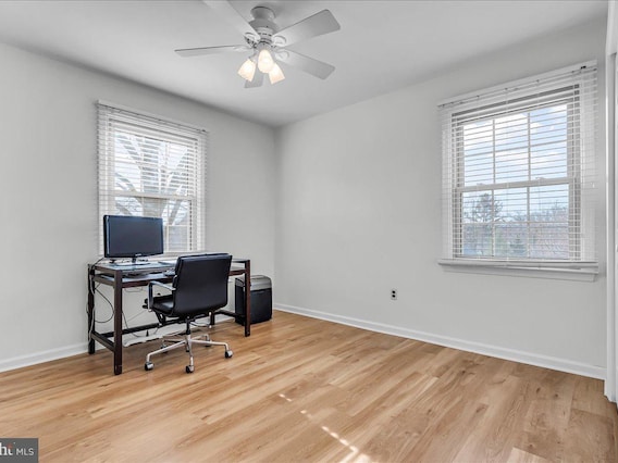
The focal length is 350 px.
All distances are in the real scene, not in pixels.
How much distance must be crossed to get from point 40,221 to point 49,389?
139 cm

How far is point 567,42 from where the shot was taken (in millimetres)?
2690

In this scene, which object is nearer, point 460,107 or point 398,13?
point 398,13

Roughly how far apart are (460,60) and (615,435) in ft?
9.60

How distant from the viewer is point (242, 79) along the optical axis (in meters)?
3.49

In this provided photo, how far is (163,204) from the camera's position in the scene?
3784 mm

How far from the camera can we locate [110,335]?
3.22 m

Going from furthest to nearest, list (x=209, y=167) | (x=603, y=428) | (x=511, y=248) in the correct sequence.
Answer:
(x=209, y=167)
(x=511, y=248)
(x=603, y=428)

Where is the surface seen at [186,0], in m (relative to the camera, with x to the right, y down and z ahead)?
(-0.80, -1.52, 2.27)

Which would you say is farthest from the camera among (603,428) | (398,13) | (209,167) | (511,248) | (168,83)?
(209,167)

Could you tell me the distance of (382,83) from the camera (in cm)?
354

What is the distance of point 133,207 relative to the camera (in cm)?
352

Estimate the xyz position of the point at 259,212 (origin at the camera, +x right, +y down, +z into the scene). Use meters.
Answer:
(-0.69, -0.27, 4.84)

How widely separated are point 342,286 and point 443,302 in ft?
4.12

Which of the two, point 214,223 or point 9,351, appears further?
point 214,223

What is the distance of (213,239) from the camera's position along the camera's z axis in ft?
13.9

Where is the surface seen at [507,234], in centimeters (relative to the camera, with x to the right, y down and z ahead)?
(172, 2, 298)

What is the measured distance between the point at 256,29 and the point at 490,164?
2246 millimetres

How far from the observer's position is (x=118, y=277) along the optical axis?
2.70 m

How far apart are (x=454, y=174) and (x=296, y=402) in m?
2.46

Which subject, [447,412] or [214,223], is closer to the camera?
[447,412]

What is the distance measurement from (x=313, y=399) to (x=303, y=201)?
2868 mm

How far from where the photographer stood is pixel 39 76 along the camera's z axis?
2970 mm
